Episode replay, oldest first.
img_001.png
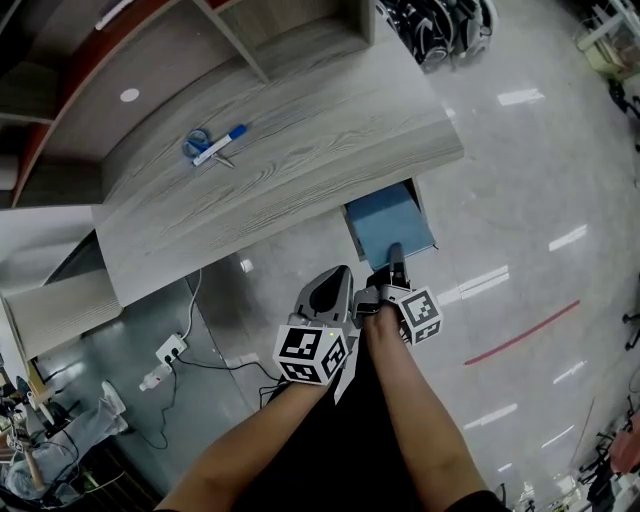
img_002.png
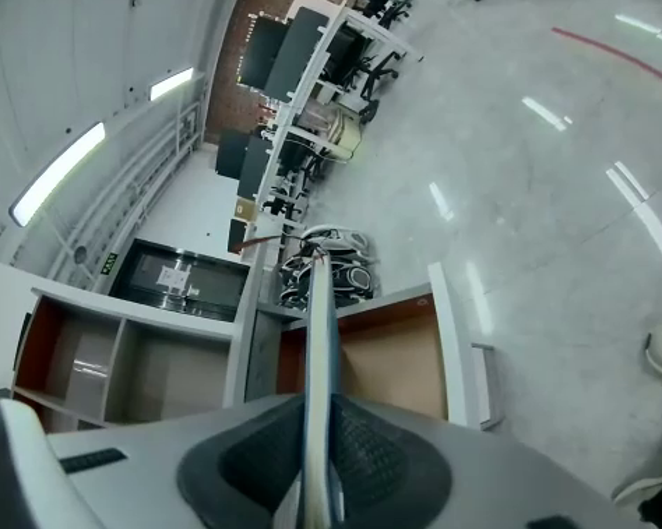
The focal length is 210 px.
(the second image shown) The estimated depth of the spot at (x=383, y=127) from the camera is 1.66m.
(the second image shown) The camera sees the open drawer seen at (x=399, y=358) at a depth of 0.21m.
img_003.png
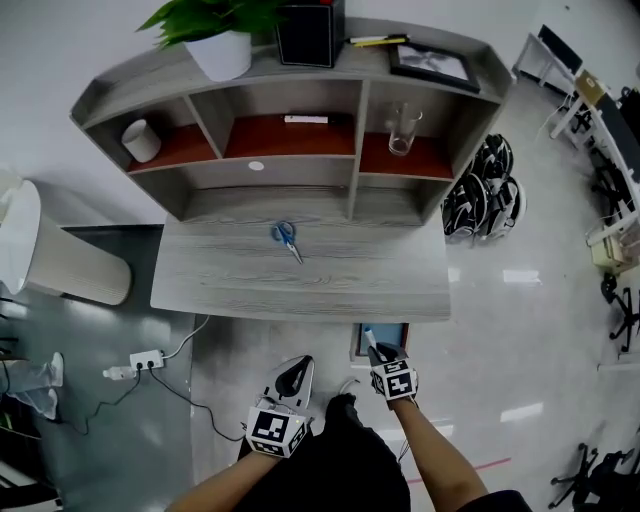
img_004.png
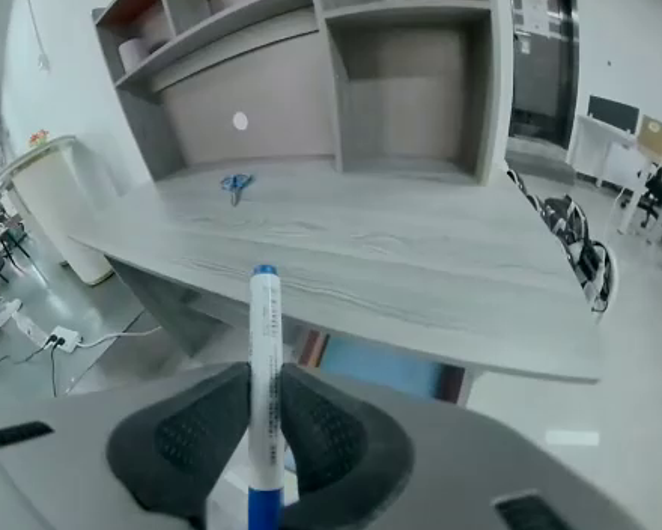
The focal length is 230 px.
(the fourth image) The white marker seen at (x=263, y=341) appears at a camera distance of 0.11m.
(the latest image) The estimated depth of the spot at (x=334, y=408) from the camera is 0.08m.
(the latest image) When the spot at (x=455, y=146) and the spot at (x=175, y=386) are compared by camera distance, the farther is the spot at (x=455, y=146).
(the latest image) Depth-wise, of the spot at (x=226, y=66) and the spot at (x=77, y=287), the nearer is the spot at (x=226, y=66).
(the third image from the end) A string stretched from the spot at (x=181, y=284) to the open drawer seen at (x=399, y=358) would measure 3.82m.
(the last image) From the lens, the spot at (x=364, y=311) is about 0.19m away.
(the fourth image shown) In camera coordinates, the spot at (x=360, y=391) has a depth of 0.08m.
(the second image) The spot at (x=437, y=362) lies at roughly 0.19m from the camera.
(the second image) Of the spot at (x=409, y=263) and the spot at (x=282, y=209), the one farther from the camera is the spot at (x=282, y=209).
